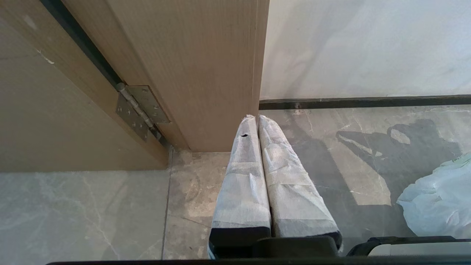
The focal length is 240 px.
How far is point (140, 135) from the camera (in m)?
0.531
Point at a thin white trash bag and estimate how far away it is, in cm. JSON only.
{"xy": [434, 200], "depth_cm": 57.8}
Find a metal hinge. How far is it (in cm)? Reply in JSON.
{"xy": [140, 111], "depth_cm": 51.9}
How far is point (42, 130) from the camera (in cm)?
45.4
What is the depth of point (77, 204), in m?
0.676
